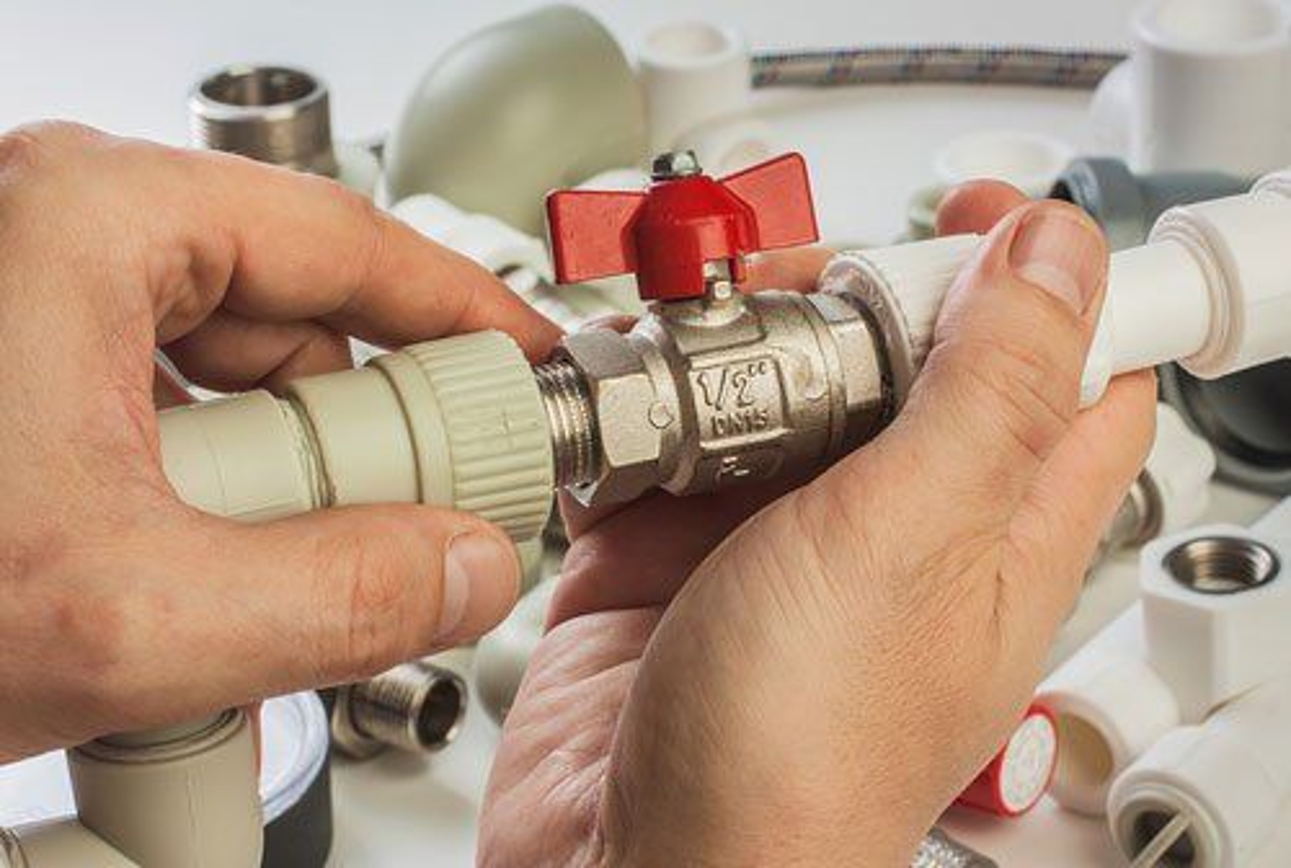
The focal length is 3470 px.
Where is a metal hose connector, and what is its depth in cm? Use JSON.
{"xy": [935, 68], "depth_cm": 102.6}
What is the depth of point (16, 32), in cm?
113.4
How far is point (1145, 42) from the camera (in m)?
0.887
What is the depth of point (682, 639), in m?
0.558
